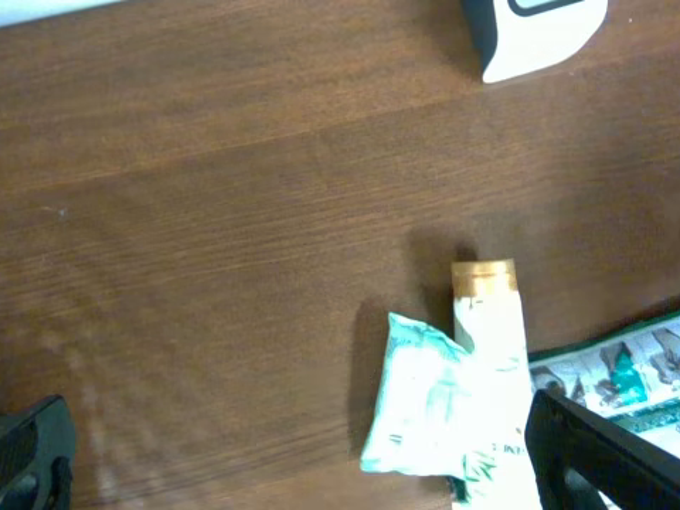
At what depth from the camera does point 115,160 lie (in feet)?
1.254

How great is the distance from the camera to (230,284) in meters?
0.386

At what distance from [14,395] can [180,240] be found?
0.623 ft

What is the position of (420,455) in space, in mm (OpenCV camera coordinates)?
(63, 159, 369)

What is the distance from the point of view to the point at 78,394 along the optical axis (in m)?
0.367

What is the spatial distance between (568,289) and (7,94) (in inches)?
20.41

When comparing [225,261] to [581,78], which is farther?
[581,78]

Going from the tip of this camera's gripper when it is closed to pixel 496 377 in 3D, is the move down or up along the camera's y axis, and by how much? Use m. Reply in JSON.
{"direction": "down", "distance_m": 0.061}

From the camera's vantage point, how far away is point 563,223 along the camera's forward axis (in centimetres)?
41.9

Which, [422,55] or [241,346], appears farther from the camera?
[422,55]

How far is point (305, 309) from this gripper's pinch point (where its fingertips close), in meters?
0.298

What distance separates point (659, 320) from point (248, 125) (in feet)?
1.292

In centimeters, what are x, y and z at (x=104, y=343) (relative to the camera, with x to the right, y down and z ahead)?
(-19.9, 7.5, 37.2)

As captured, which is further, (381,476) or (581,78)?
(581,78)

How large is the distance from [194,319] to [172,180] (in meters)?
0.121

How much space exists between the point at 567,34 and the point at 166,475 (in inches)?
18.89

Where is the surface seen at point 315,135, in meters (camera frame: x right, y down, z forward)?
(-0.022, -0.104, 0.401)

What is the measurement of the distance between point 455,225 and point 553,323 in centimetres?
12.0

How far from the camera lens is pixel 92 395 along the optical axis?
0.368m

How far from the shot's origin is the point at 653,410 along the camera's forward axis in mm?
399

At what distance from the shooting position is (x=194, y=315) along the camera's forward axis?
1.252 feet

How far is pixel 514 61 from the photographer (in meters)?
0.392

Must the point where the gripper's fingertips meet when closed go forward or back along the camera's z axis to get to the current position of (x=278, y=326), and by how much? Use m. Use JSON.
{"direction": "forward", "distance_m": 0.293}

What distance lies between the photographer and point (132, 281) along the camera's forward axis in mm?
378

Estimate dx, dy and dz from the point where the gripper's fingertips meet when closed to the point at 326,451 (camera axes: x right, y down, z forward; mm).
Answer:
(-3, 131, 291)

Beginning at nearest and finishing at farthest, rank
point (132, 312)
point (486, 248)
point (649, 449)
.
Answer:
1. point (649, 449)
2. point (132, 312)
3. point (486, 248)

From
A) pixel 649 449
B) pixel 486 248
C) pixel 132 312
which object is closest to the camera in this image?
pixel 649 449
